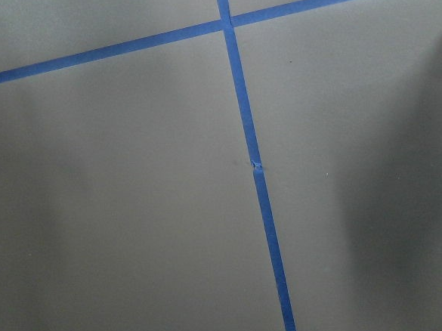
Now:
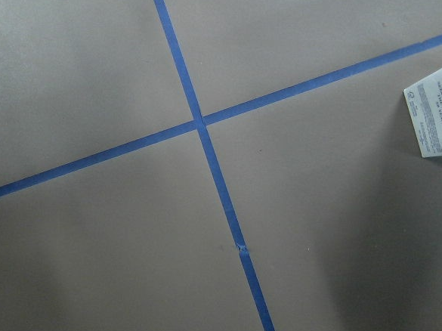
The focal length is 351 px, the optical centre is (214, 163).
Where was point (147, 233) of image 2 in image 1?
[157, 139]
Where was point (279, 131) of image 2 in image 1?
[314, 43]
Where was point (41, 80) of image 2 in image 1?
out of view
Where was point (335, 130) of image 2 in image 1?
[375, 48]
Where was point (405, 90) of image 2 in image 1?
out of view
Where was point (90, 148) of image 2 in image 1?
[102, 39]
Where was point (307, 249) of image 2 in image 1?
[326, 173]
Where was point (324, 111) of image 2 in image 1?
[366, 25]
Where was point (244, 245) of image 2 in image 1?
[259, 163]
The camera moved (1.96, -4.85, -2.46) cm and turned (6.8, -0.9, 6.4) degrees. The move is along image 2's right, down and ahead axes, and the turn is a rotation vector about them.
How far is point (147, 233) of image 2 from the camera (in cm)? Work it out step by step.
Match in image 1: (157, 139)
Lens distortion: small
Without the rotation = (157, 139) rotated by (-6.8, 0.9, -6.4) degrees = (163, 187)
Parallax in y = 187 - 233 = -46 px
Pixels from centre = 187 - 163 = 24 px
Depth = (focal length * move down - pixels from centre * move ahead) / parallax = (351 * (-4.85) - 24 * (-2.46)) / (-46) = (-1702.35 - (-59.04)) / (-46) = -1643.31 / (-46) = 35.7 cm
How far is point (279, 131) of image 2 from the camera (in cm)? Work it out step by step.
Match in image 1: (314, 43)
Lens distortion: small
Without the rotation = (314, 43) rotated by (-6.8, 0.9, -6.4) degrees = (305, 77)
Parallax in y = 77 - 131 = -54 px
Pixels from centre = 77 - 163 = -86 px
Depth = (focal length * move down - pixels from centre * move ahead) / parallax = (351 * (-4.85) - (-86) * (-2.46)) / (-54) = (-1702.35 - 211.56) / (-54) = -1913.91 / (-54) = 35.4 cm
